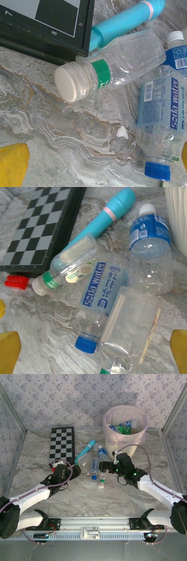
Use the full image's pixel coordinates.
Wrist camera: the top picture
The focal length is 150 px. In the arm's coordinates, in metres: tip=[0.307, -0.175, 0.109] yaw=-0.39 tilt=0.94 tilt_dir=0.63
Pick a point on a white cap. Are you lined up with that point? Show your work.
White cap: pixel (175, 36)
Spot straight below the gripper: (54, 147)
Offset right in the image ≈ 0.203 m
Offset up in the image ≈ 0.203 m
Image right, in the arm's axes = (cos(yaw), sin(yaw)) = (cos(-0.39), sin(-0.39)) = (0.925, -0.380)
Image up, in the arm's axes = (-sin(yaw), cos(yaw)) = (0.380, 0.925)
Move = offset right * image right + offset up * image up = 0.203 * (0.925, -0.380) + 0.203 * (0.380, 0.925) = (0.265, 0.111) m
Goal = tip + move = (0.307, -0.175) + (0.265, 0.111) = (0.572, -0.064) m
Distance to move = sqrt(0.265^2 + 0.111^2) = 0.287 m
Lined up (within 0.02 m)? 0.287 >= 0.02, so no
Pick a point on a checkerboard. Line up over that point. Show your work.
Checkerboard: pixel (34, 18)
Spot straight below the gripper: (54, 147)
Offset right in the image ≈ -0.045 m
Offset up in the image ≈ 0.115 m
Image right, in the arm's axes = (cos(yaw), sin(yaw)) = (cos(-0.39), sin(-0.39)) = (0.925, -0.380)
Image up, in the arm's axes = (-sin(yaw), cos(yaw)) = (0.380, 0.925)
Move = offset right * image right + offset up * image up = -0.045 * (0.925, -0.380) + 0.115 * (0.380, 0.925) = (0.002, 0.123) m
Goal = tip + move = (0.307, -0.175) + (0.002, 0.123) = (0.309, -0.052) m
Distance to move = sqrt(0.002^2 + 0.123^2) = 0.123 m
Lined up to begin with (within 0.02 m)? 0.123 >= 0.02, so no
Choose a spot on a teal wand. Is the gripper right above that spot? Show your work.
Teal wand: pixel (127, 21)
Spot straight below the gripper: (54, 147)
Offset right in the image ≈ 0.084 m
Offset up in the image ≈ 0.185 m
Image right, in the arm's axes = (cos(yaw), sin(yaw)) = (cos(-0.39), sin(-0.39)) = (0.925, -0.380)
Image up, in the arm's axes = (-sin(yaw), cos(yaw)) = (0.380, 0.925)
Move = offset right * image right + offset up * image up = 0.084 * (0.925, -0.380) + 0.185 * (0.380, 0.925) = (0.148, 0.139) m
Goal = tip + move = (0.307, -0.175) + (0.148, 0.139) = (0.455, -0.036) m
Distance to move = sqrt(0.148^2 + 0.139^2) = 0.203 m
Lined up (within 0.02 m)? 0.203 >= 0.02, so no
